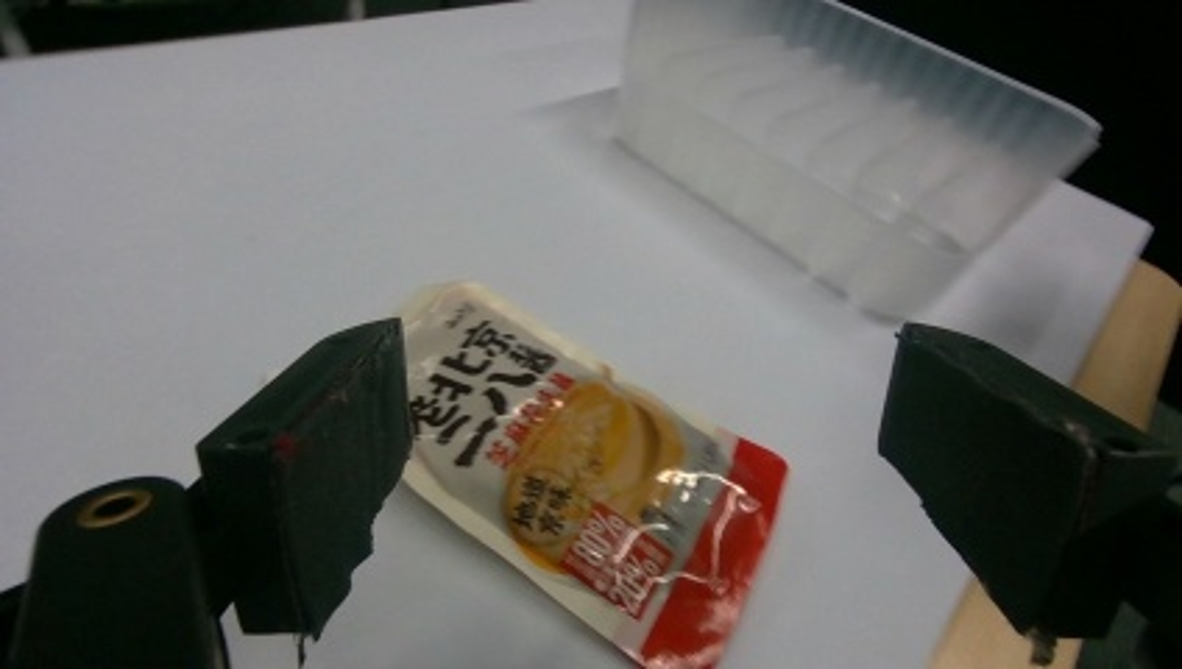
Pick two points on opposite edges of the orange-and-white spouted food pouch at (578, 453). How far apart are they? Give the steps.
Actual span ≈ 7.4 cm
Edge pixels: (515, 565), (619, 383)
Apparent span = √((619 − 515)² + (565 − 383)²) = 210 px
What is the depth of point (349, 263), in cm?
26.8
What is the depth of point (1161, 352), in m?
0.37
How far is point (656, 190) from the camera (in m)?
0.36
